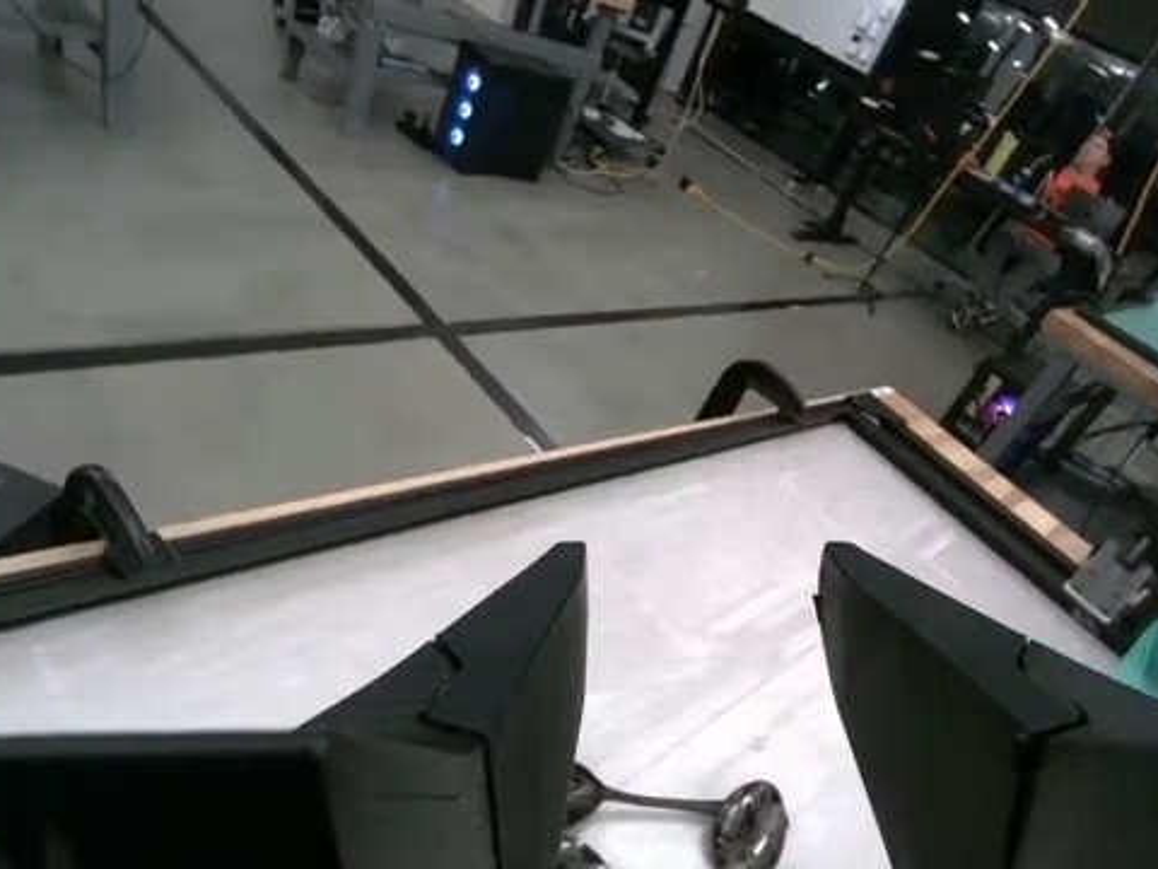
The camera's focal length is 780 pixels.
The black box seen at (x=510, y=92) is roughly 51 cm across.
